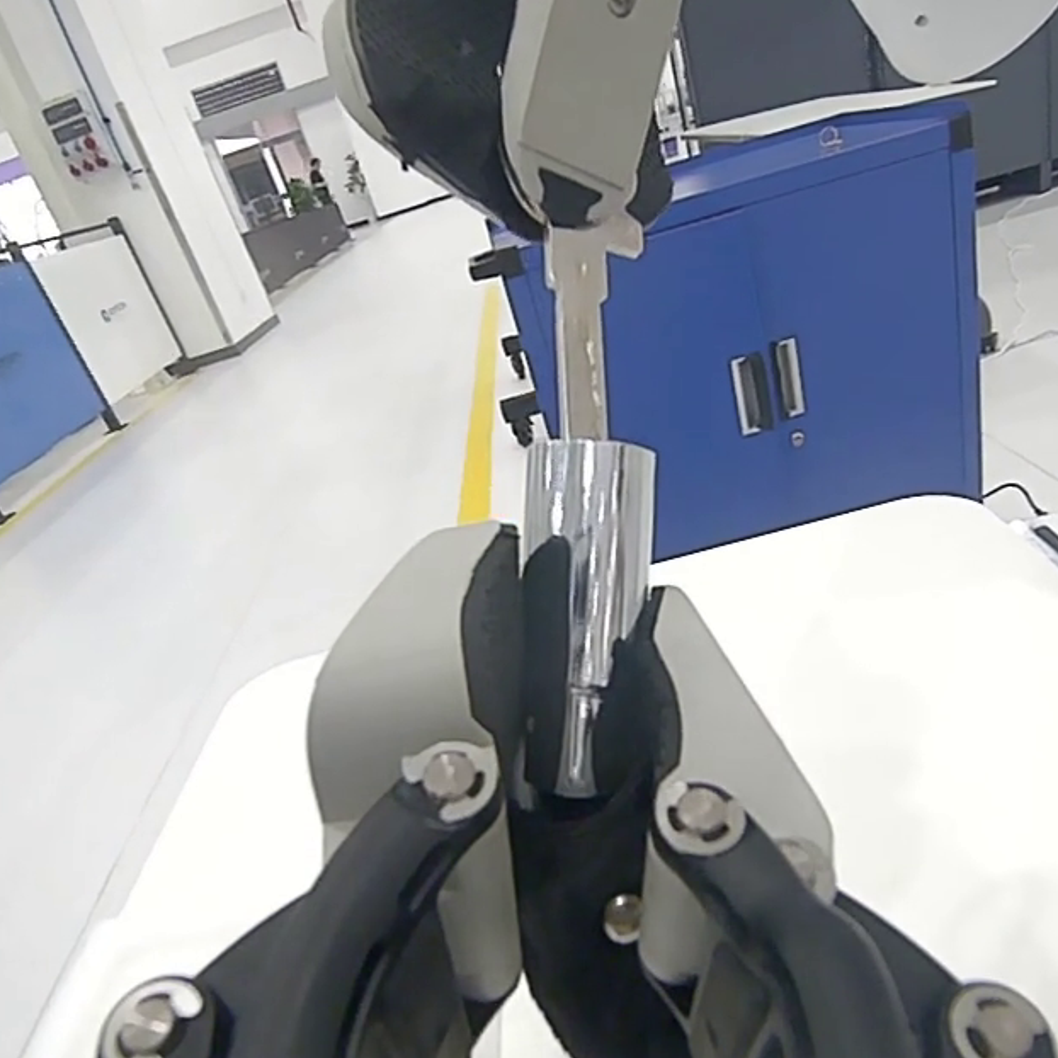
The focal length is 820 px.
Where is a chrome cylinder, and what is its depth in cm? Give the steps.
Location: (589, 492)
Edges: (573, 795), (593, 439)
Size in pixels = sqrt((593 - 573)**2 + (795 - 439)**2) = 357 px
Actual size ~ 5.0 cm
Distance = focal length * actual size / size in pixels = 820 * 5.0 / 357 = 11.5 cm
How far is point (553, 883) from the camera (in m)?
0.11
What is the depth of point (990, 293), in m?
2.93
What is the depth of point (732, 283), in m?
1.06
